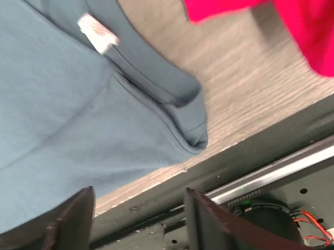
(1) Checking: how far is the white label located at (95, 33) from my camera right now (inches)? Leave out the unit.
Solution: 8.1
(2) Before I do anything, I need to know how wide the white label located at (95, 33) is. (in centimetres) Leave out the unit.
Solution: 1.6
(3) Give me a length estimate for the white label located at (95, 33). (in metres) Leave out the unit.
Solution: 0.030
